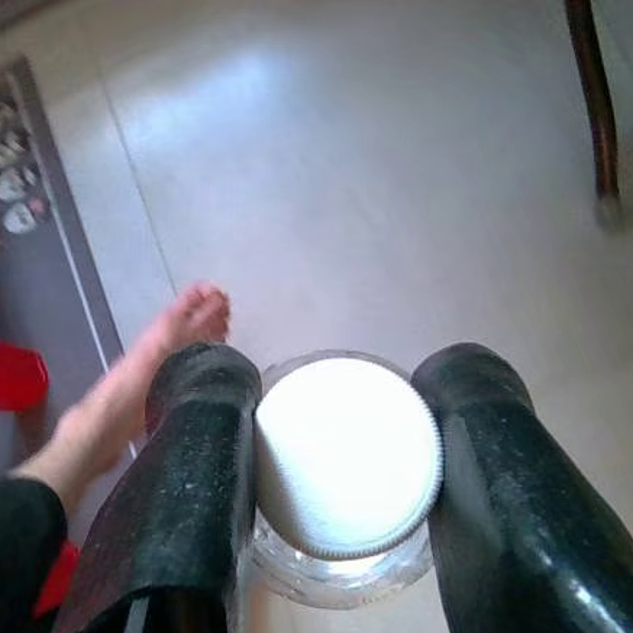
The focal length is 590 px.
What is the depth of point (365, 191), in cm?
68.6
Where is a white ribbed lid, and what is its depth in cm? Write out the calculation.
Pixel: (346, 435)
Edge pixels: (347, 358), (351, 556)
Apparent size = sqrt((351 - 347)^2 + (556 - 358)^2) = 198 px
Real size: about 2.7 cm
Distance from the camera = focal length * real size / apparent size = 590 * 2.7 / 198 = 8.0 cm
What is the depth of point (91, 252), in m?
0.747
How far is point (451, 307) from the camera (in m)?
0.652
